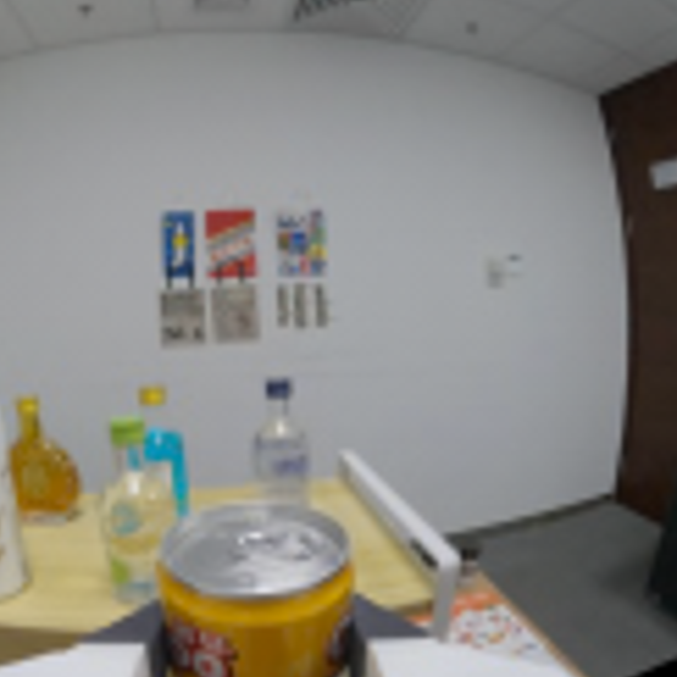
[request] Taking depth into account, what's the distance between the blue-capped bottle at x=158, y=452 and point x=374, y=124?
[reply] 215 centimeters
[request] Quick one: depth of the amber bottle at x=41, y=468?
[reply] 28 centimeters
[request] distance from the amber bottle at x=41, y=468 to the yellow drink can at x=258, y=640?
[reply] 27 centimeters
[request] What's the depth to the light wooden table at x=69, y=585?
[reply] 21 centimeters
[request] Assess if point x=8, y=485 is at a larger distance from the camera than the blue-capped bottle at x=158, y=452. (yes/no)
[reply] no
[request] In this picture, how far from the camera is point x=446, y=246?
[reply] 225 centimeters
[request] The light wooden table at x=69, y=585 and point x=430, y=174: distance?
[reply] 228 centimeters
